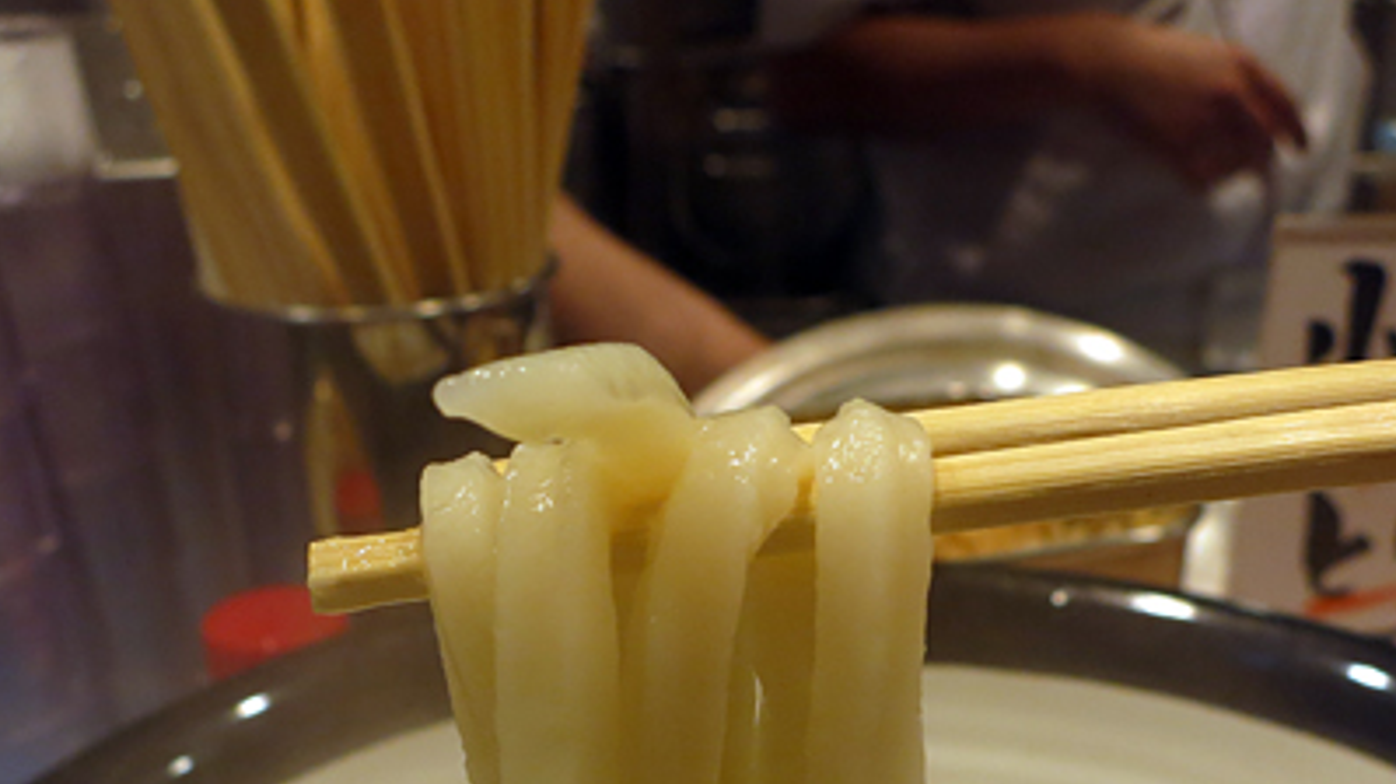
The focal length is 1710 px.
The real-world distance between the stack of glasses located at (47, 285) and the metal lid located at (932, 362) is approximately 0.301 meters.
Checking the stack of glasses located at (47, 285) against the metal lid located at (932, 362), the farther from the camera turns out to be the metal lid.
